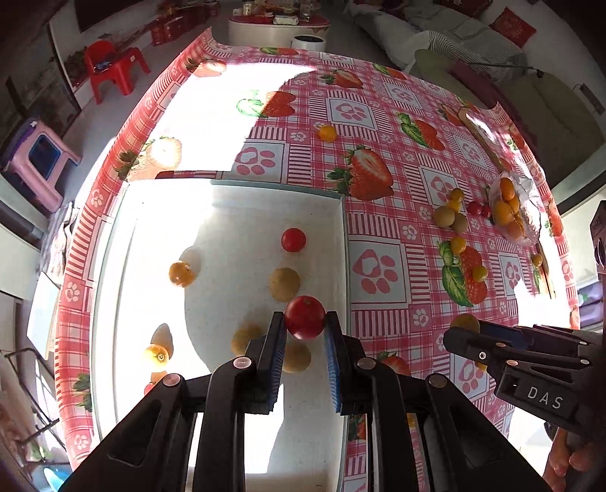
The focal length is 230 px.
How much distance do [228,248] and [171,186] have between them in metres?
0.080

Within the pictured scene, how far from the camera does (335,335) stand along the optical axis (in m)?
0.095

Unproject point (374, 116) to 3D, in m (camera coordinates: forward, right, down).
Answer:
(0.306, 0.108, -0.221)

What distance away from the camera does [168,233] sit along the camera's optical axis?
19.6 centimetres

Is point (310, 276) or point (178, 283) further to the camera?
point (310, 276)

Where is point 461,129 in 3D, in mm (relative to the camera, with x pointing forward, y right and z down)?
(360, 333, -275)

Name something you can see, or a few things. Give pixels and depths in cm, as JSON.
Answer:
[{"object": "tomato", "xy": [305, 317], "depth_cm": 11.4}, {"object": "tray", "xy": [260, 441], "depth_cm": 15.0}]

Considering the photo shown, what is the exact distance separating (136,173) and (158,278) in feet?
0.433

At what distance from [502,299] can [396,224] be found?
19.7 cm

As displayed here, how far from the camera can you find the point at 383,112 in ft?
1.040

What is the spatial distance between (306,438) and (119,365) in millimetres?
180

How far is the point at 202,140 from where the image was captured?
0.243 meters

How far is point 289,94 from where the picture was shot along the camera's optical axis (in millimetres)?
298

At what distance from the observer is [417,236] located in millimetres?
242

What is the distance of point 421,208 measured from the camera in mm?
257

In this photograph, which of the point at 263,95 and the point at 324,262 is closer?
the point at 324,262

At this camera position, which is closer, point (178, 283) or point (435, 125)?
point (178, 283)

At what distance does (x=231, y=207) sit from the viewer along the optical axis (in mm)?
214
